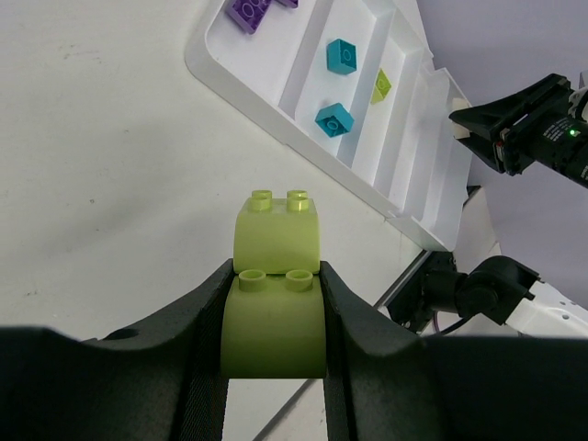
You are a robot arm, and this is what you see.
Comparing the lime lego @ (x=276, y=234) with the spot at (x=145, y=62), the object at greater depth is the spot at (x=145, y=62).
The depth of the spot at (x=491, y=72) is 0.610 m.
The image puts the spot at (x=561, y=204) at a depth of 0.647 m.
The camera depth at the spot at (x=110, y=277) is 0.284 m.
